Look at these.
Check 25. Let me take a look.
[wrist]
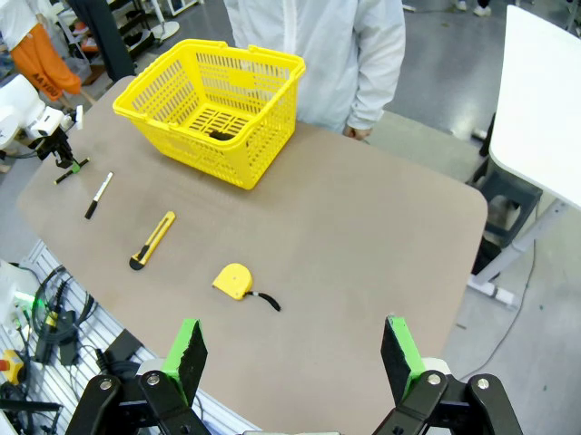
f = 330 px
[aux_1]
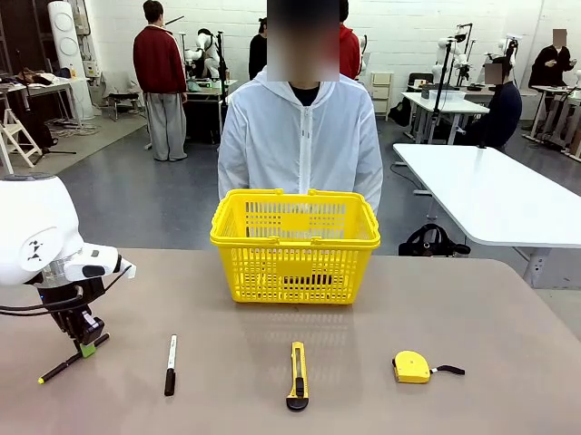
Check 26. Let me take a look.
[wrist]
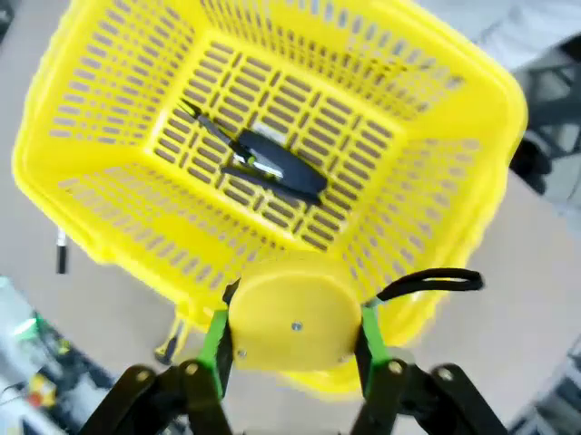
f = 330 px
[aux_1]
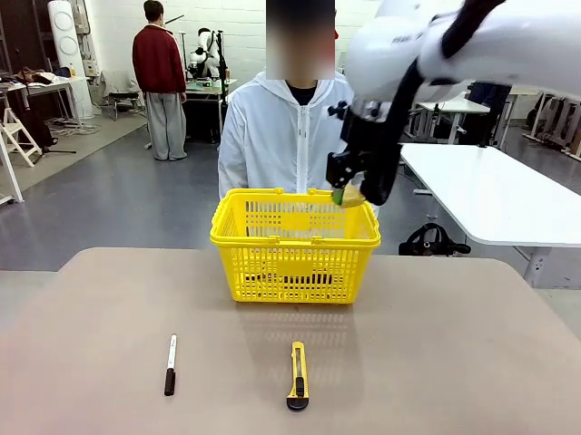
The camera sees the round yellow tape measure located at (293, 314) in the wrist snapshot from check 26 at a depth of 12.4 cm.
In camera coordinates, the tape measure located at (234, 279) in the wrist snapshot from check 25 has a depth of 56.7 cm.
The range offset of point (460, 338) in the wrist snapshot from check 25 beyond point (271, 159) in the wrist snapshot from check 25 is 62.4 cm.
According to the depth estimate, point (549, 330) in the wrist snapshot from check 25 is 122.2 cm from the camera.
